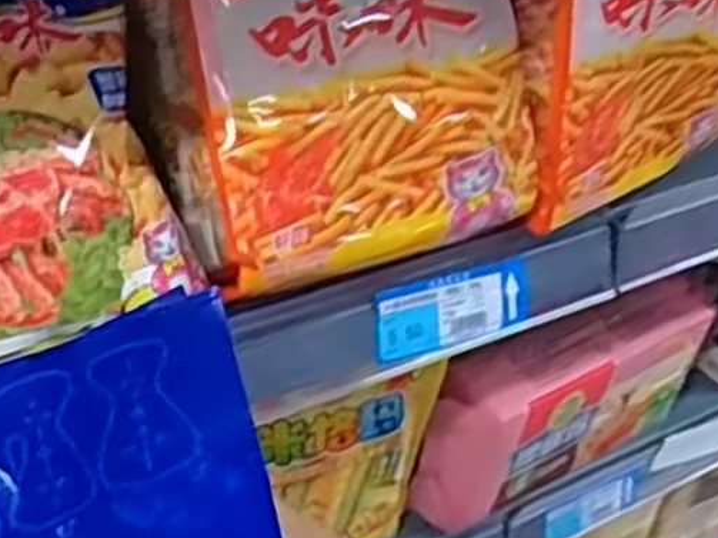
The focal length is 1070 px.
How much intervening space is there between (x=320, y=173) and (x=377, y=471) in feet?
0.916

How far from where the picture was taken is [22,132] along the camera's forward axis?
42.2 centimetres

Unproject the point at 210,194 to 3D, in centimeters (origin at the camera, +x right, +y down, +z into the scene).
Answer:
(-6.7, -3.3, 47.9)

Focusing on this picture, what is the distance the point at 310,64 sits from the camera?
486 mm

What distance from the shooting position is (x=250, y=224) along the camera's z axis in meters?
0.470

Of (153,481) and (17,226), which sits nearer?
(153,481)

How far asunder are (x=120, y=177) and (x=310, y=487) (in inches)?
11.26

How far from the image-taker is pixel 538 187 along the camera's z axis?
56.8 centimetres

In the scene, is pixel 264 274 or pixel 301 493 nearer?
pixel 264 274

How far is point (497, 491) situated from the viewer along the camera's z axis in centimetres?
77.5

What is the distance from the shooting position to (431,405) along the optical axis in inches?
28.14

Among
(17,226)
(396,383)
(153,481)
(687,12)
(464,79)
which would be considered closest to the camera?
(153,481)

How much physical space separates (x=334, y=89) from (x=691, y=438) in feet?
1.888

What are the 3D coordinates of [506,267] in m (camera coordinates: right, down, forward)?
(0.080, -0.001, 0.587)

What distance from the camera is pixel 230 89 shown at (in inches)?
18.30

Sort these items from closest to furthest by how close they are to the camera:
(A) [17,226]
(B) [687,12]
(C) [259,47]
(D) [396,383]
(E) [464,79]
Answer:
(A) [17,226] → (C) [259,47] → (E) [464,79] → (B) [687,12] → (D) [396,383]

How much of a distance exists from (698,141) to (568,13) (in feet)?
0.558

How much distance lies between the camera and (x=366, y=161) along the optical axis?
0.504 meters

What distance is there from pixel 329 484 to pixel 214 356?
1.435ft

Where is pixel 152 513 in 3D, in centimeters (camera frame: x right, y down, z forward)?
(-4.9, 5.8, 25.5)

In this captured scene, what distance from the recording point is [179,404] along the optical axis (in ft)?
0.837

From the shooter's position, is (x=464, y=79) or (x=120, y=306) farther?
(x=464, y=79)
